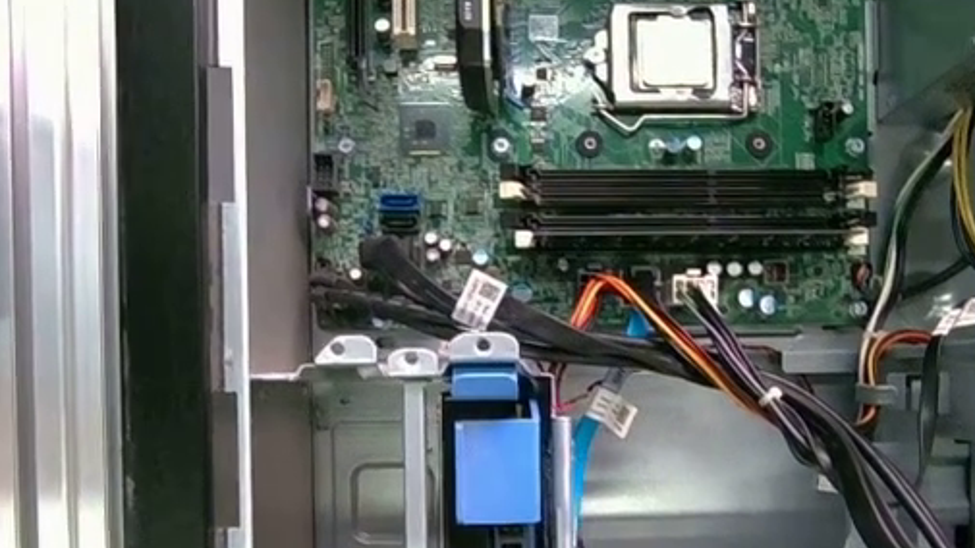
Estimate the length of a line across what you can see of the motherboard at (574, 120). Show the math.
Real span ~ 24.5 cm
Edge pixels: (313, 120), (867, 120)
Span in pixels = 867 - 313 = 554 px
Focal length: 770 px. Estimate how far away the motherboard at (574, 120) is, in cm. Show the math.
Depth = focal length * real span / span in pixels = 770 * 24.5 / 554 = 34.1 cm
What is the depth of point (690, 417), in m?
0.356
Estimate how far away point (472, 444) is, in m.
0.192
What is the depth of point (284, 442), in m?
0.299
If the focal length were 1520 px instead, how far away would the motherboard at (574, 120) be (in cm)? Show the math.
Depth = focal length * real span / span in pixels = 1520 * 24.5 / 554 = 67.2 cm
